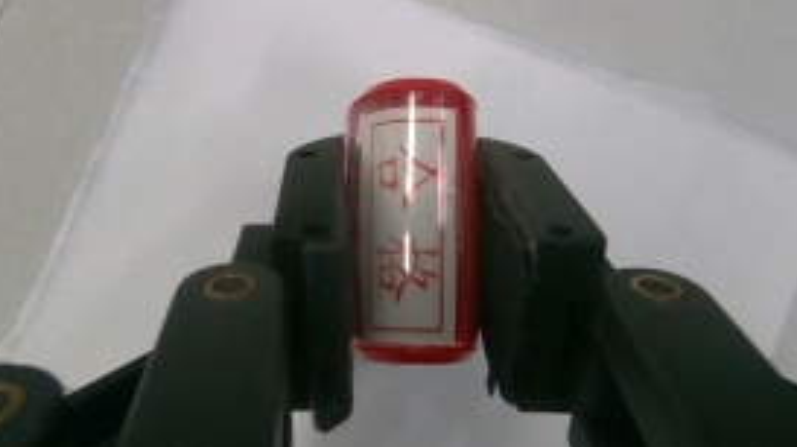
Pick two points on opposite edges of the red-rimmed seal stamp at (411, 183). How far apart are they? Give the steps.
Physical size ≈ 4.7 cm
Endpoints: (409, 80), (415, 360)
Apparent size = √((415 - 409)² + (360 - 80)²) = 280 px
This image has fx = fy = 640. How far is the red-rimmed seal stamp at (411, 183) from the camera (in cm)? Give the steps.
Depth = focal length × physical size / apparent size = 640 × 4.7 / 280 = 10.7 cm
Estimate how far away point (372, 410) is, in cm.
13.4
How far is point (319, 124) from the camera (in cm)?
13.8
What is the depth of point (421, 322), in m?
0.103
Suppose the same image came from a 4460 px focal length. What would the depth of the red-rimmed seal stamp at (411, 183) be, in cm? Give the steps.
Depth = focal length × physical size / apparent size = 4460 × 4.7 / 280 = 74.9 cm
